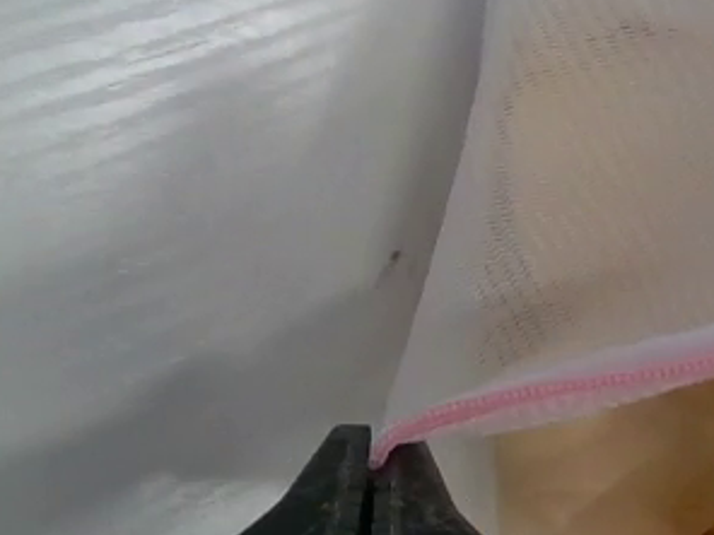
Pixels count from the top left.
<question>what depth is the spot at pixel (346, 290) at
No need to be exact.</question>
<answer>~18 cm</answer>
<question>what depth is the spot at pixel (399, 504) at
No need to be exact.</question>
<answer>~10 cm</answer>
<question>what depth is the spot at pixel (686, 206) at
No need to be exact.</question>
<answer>~19 cm</answer>
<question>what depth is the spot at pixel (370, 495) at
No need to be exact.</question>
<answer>~11 cm</answer>
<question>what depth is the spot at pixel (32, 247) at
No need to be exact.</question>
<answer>~15 cm</answer>
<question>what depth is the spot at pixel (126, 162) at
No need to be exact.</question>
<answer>~16 cm</answer>
